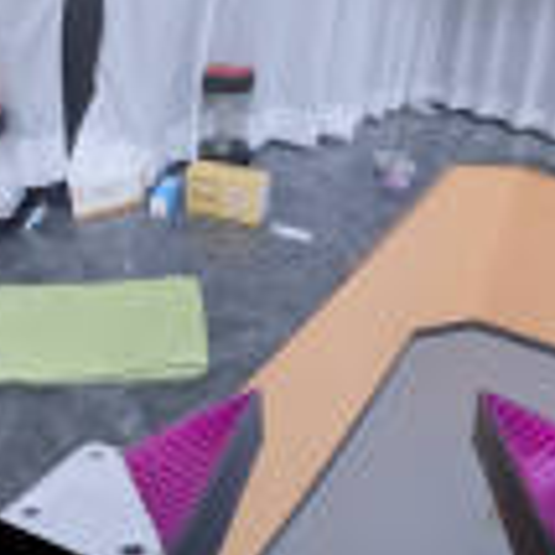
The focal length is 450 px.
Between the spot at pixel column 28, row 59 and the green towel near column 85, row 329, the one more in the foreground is the green towel near column 85, row 329.
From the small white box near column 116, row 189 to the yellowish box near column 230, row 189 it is 26.9 cm.
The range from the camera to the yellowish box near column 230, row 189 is 93.4 cm.
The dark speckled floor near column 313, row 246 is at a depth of 90.2 cm.
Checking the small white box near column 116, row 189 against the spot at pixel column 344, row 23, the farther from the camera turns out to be the spot at pixel column 344, row 23.
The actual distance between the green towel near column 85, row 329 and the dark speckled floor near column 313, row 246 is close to 47.2 cm.
